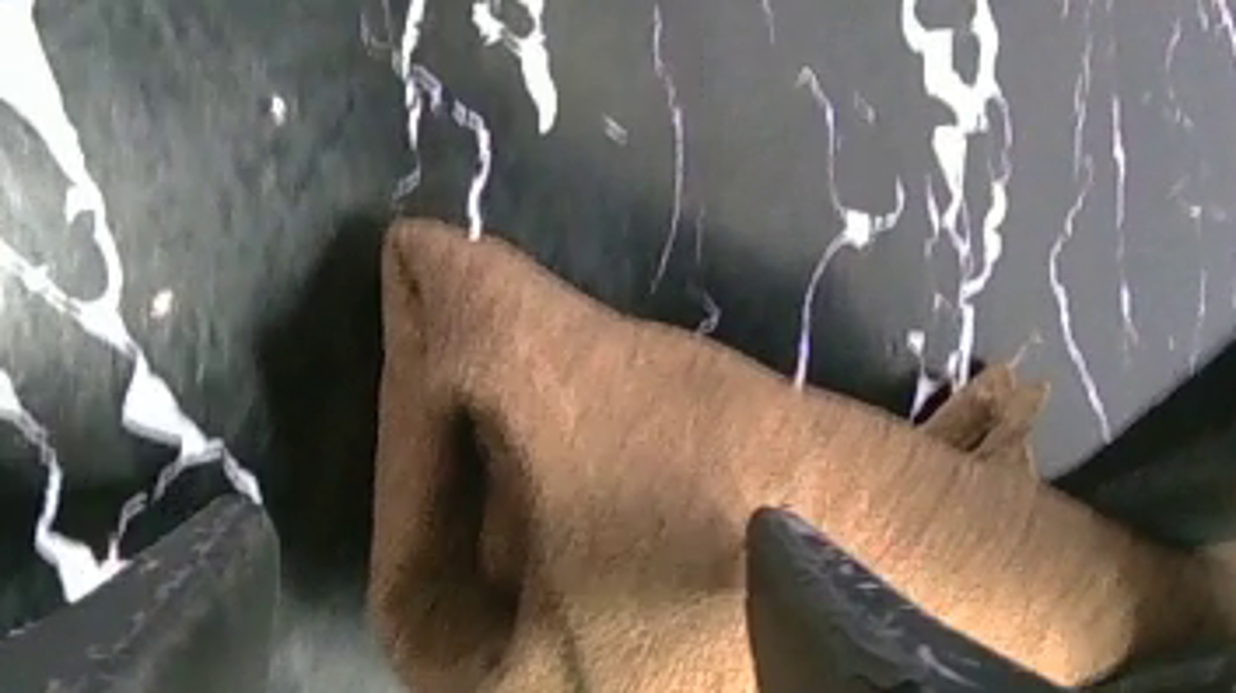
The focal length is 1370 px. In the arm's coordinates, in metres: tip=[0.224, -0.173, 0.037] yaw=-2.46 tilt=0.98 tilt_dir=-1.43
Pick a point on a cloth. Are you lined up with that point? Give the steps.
Cloth: pixel (582, 456)
Where the gripper would land if it went straight down: (444, 518)
Offset right in the picture ≈ 0.012 m
Offset up in the picture ≈ 0.008 m
Picture right, in the arm's axes = (cos(yaw), sin(yaw)) = (cos(-2.46), sin(-2.46)) = (-0.777, -0.630)
Picture up, in the arm's axes = (-sin(yaw), cos(yaw)) = (0.630, -0.777)
Move = offset right * picture right + offset up * picture up = 0.012 * (-0.777, -0.630) + 0.008 * (0.630, -0.777) = (-0.004, -0.014) m
Target = tip + move = (0.224, -0.173) + (-0.004, -0.014) = (0.220, -0.187) m
Length of the move = sqrt((-0.004)^2 + (-0.014)^2) = 0.015 m
Lined up (within 0.02 m)? 0.015 < 0.02, so yes
